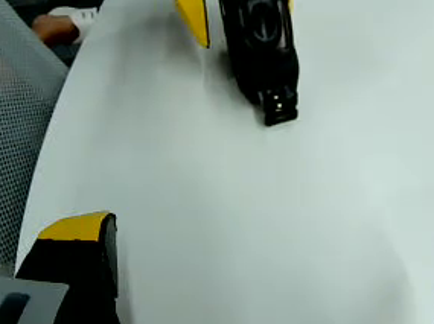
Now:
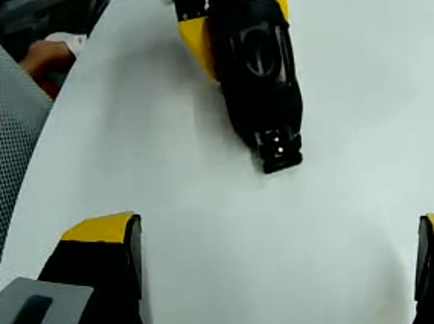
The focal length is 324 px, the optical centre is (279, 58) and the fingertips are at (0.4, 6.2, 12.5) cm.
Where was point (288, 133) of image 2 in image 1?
[286, 92]
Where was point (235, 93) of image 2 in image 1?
[241, 57]
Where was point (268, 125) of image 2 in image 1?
[269, 85]
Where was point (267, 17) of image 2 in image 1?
out of view
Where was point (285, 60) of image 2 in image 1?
[285, 29]
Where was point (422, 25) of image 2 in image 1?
[414, 6]
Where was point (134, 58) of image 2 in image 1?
[143, 29]
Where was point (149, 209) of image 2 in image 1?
[155, 173]
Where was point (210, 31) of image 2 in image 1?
[221, 3]
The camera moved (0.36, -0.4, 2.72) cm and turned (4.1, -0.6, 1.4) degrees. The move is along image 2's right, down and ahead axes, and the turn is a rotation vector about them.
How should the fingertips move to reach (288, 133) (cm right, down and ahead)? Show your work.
Match in image 1: (286, 92)
Lens distortion: too large to triangulate
Estimated depth ≈ 19.3 cm
Right of the camera = (x − centre x) × depth ÷ focal length = (288 − 279) × 19.3 ÷ 324 = 0.5 cm
Down from the camera = (y − centre y) × depth ÷ focal length = (133 − 58) × 19.3 ÷ 324 = 4.5 cm
Offset = (right, down, depth) − fingertips = (0.5, 4.5, 19.3) − (0.4, 6.2, 12.5) = (0.1, -1.7, 6.8) cm
If I closed now, would that point be between the fingertips? no
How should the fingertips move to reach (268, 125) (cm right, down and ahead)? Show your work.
Match in image 1: (269, 85)
Lens distortion: too large to triangulate
Estimated depth ≈ 19.2 cm
Right of the camera = (x − centre x) × depth ÷ focal length = (268 − 279) × 19.2 ÷ 324 = -0.7 cm
Down from the camera = (y − centre y) × depth ÷ focal length = (125 − 58) × 19.2 ÷ 324 = 4.0 cm
Offset = (right, down, depth) − fingertips = (-0.7, 4.0, 19.2) − (0.4, 6.2, 12.5) = (-1.1, -2.2, 6.7) cm
If I closed now, would that point be between the fingertips? no
